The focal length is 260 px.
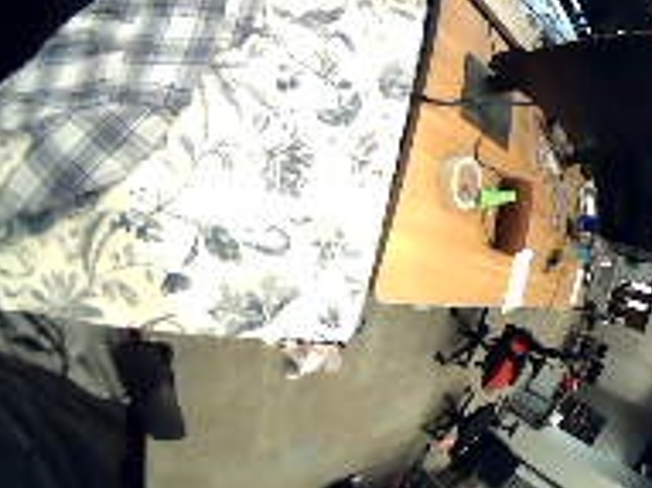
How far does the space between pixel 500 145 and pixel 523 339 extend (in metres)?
1.769

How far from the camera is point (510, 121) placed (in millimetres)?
661

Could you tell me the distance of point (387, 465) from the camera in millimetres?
2318

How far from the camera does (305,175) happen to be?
35.9cm

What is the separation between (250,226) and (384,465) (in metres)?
3.245

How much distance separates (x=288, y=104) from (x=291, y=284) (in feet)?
0.831

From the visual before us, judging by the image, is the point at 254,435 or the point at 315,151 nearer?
the point at 315,151

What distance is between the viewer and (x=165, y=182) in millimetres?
280

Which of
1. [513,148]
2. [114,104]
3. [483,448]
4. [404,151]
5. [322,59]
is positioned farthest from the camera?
[483,448]

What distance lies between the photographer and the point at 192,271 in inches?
12.37

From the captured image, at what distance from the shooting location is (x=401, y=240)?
53.1 cm

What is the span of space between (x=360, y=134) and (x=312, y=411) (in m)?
1.889

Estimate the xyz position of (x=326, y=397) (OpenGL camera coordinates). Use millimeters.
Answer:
(2, -1107, -1715)

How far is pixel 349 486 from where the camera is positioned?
1.990m

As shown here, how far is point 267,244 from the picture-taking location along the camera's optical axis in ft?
1.160

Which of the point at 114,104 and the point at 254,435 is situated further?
the point at 254,435

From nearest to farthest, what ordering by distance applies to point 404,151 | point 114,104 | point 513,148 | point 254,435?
point 114,104 < point 404,151 < point 513,148 < point 254,435

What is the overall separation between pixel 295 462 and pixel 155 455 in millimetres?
1086

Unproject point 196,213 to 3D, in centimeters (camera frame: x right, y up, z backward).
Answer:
(-15.9, 3.9, -30.4)

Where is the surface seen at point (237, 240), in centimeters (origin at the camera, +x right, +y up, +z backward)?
(-11.6, 0.5, -33.4)

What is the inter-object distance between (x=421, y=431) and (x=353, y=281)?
3.103 meters

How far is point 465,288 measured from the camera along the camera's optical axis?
0.687m
